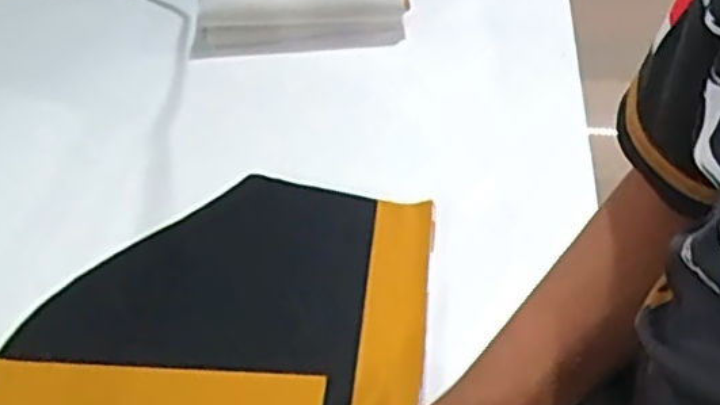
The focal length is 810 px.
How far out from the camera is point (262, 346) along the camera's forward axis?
0.709m

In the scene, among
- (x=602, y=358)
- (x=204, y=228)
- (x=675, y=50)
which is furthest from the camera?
(x=204, y=228)

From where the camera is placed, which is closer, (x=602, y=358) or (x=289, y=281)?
(x=602, y=358)

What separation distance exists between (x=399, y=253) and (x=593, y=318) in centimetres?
20.7

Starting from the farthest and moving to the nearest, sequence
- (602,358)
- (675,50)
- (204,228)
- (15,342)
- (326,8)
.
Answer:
(326,8) > (204,228) > (15,342) > (602,358) > (675,50)

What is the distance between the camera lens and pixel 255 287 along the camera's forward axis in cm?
70.8

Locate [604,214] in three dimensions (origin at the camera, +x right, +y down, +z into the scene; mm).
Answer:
(147, 7, 475)

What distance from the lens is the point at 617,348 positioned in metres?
0.441

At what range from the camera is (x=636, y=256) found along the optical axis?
1.471ft

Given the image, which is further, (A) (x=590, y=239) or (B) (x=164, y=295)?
(B) (x=164, y=295)

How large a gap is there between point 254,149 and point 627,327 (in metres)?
0.634

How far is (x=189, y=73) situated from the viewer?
839 millimetres

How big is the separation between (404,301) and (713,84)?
37.1 centimetres

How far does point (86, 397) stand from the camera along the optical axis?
0.564 m

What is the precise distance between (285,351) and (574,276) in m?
0.327

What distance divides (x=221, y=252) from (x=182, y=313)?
0.059m

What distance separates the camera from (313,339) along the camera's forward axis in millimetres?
721

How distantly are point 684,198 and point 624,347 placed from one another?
9.0 cm

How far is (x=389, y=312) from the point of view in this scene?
59.6cm

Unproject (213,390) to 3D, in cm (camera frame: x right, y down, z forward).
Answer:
(-9.9, 12.8, 56.1)

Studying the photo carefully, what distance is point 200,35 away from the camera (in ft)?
2.692

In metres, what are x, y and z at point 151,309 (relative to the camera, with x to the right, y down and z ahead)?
(-0.167, 0.086, 0.671)

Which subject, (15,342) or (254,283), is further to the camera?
(254,283)
